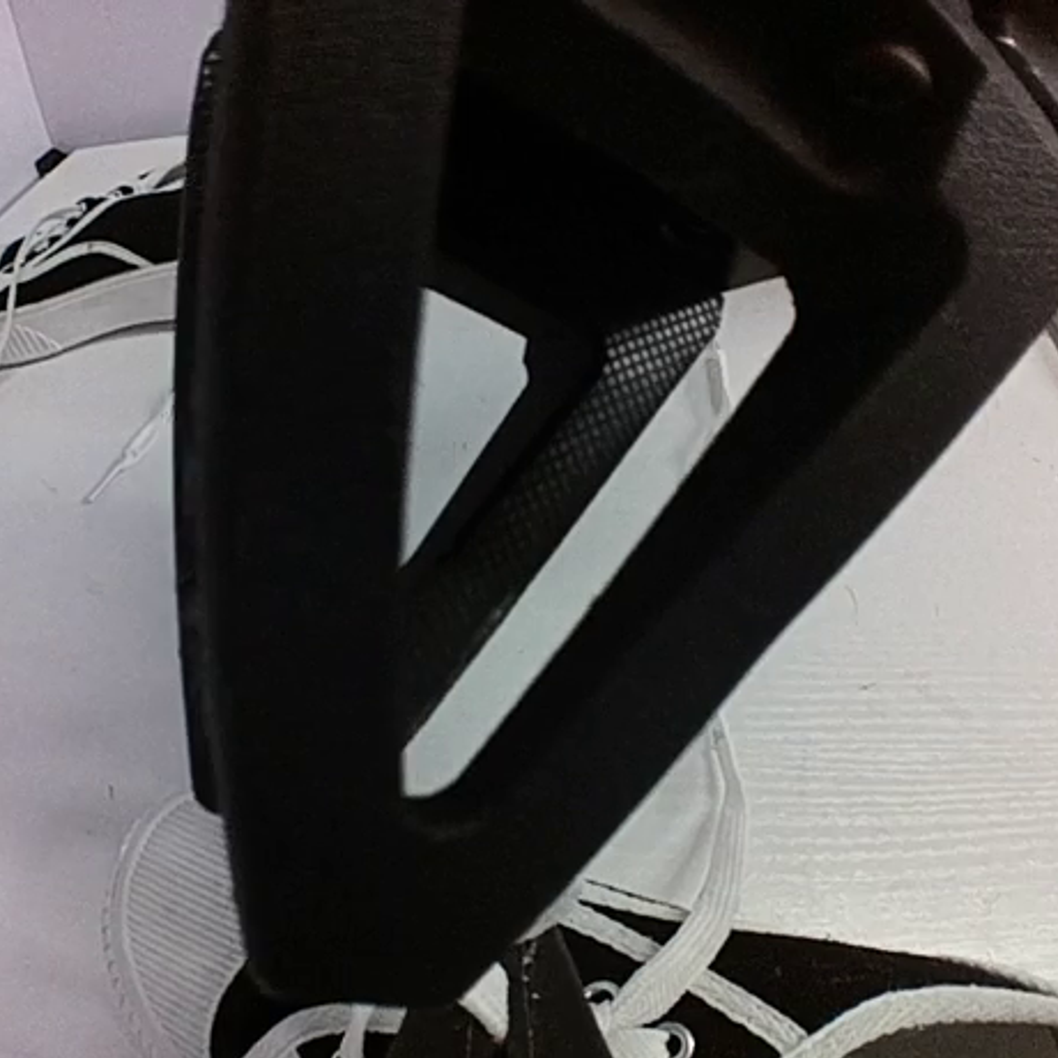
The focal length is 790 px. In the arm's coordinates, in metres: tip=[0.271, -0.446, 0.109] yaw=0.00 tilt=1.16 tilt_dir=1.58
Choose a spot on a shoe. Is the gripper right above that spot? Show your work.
Shoe: pixel (95, 270)
Going straight down, the gripper lands at: (510, 934)
Gap right in the picture ≈ -0.195 m
Gap up in the picture ≈ 0.281 m
Picture right, in the arm's axes = (cos(yaw), sin(yaw)) = (cos(0.00), sin(0.00)) = (1.000, 0.000)
Picture up, in the arm's axes = (-sin(yaw), cos(yaw)) = (0.000, 1.000)
Move = gap right × picture right + gap up × picture up = -0.195 × (1.000, 0.000) + 0.281 × (0.000, 1.000) = (-0.195, 0.281) m
New position = tip + move = (0.271, -0.446) + (-0.195, 0.281) = (0.076, -0.165) m
Length of the move = √((-0.195)² + 0.281²) = 0.342 m
Lined up (within 0.02 m)? 0.342 ≥ 0.02, so no
